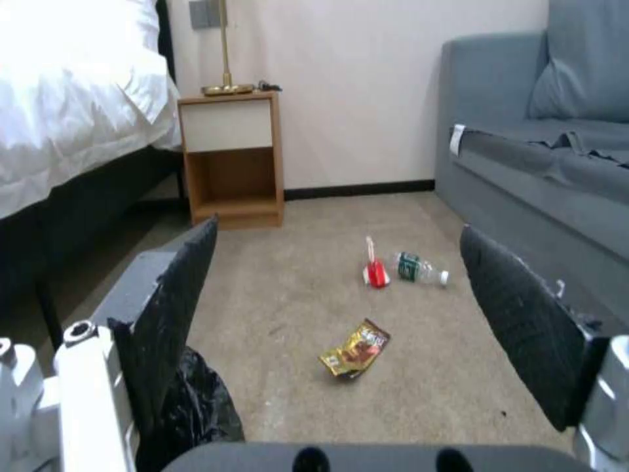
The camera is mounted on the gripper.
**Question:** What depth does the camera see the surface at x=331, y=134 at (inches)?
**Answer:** 67

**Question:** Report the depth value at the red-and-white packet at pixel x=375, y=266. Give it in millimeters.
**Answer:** 1046

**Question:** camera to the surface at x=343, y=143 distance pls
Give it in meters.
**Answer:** 1.71

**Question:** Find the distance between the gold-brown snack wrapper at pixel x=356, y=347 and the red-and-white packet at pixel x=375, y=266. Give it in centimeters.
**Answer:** 31

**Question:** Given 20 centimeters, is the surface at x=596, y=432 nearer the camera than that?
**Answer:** yep

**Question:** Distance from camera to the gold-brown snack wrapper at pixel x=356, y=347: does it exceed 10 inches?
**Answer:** yep

